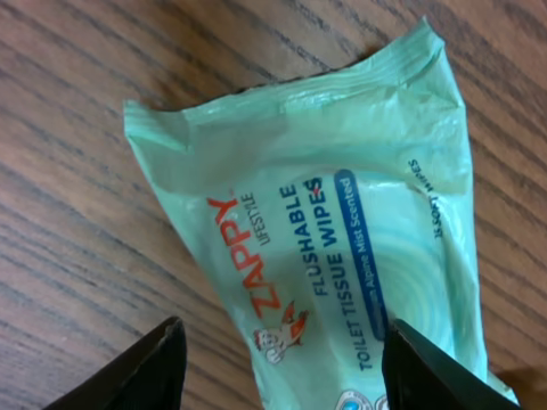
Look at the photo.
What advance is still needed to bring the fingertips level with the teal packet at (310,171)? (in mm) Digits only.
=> 18
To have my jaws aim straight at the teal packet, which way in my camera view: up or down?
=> up
